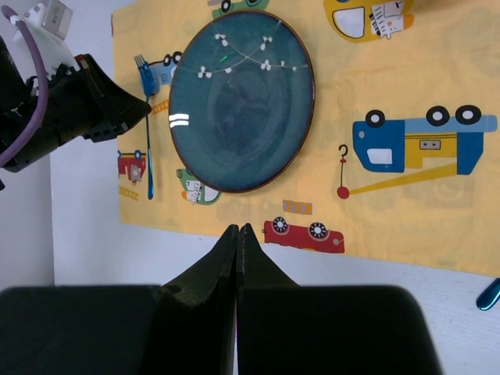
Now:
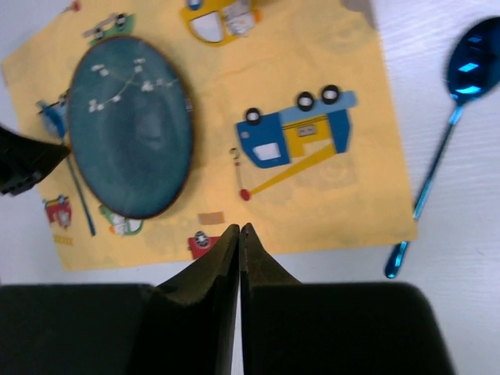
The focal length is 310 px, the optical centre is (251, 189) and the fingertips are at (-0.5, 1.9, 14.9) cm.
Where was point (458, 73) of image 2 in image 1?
out of view
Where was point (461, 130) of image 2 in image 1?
out of view
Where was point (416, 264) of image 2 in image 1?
out of view
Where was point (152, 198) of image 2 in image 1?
[242, 174]
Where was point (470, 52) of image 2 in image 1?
out of view
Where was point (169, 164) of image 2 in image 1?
[270, 145]
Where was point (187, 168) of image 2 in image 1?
[294, 153]
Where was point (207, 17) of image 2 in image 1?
[353, 11]
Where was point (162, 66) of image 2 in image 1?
[292, 49]
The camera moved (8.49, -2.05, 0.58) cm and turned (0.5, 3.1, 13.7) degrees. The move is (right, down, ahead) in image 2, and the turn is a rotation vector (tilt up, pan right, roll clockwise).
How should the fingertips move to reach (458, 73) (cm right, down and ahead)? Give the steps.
Match in image 1: out of view, so can't triangulate
Estimated depth ≈ 21.8 cm
Right of the camera ≈ 14.8 cm
Down from the camera ≈ -8.3 cm
Offset = (right, down, depth) − fingertips = (14.8, -8.3, 21.8) − (-0.5, 1.9, 14.9) = (15.3, -10.2, 6.9) cm
Between the fingers? no
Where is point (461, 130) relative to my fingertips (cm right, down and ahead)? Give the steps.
Match in image 1: out of view, so can't triangulate
Estimated depth ≈ 23.0 cm
Right of the camera ≈ 15.8 cm
Down from the camera ≈ -4.5 cm
Offset = (right, down, depth) − fingertips = (15.8, -4.5, 23.0) − (-0.5, 1.9, 14.9) = (16.3, -6.4, 8.1) cm
Between the fingers? no
